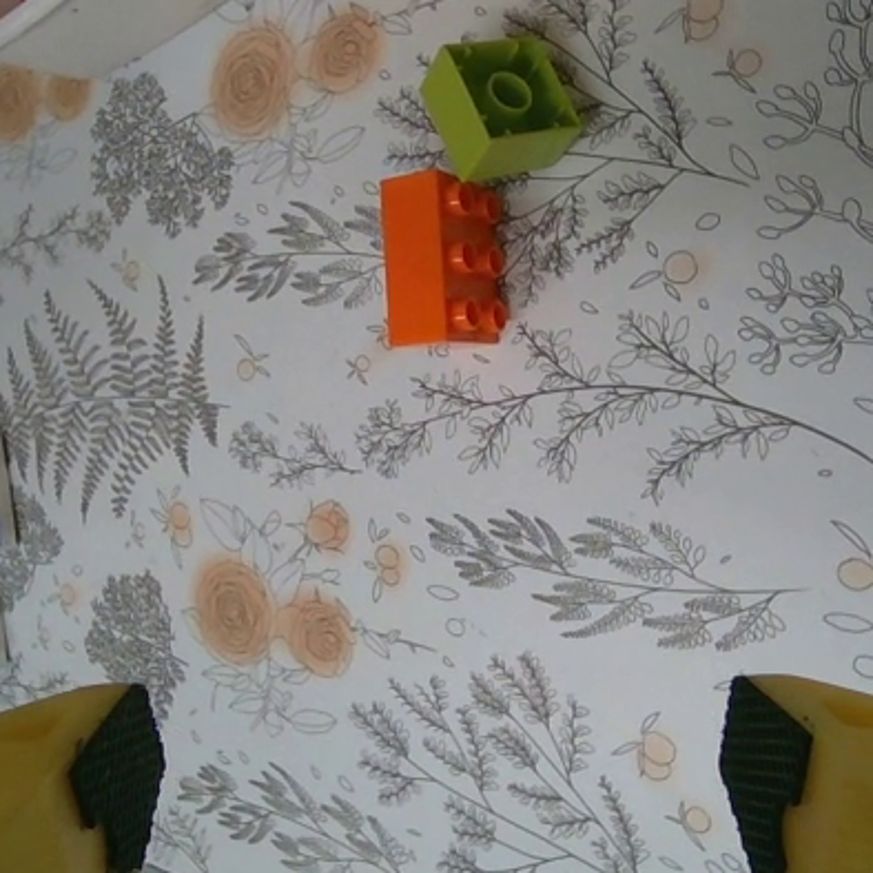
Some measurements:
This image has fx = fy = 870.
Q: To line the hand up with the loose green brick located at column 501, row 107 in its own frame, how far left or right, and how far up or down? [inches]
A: Right 0.7 inches; up 1.7 inches
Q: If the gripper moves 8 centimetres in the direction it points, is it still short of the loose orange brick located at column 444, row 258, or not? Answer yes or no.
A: Yes
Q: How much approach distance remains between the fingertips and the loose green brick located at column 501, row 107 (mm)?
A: 172 millimetres
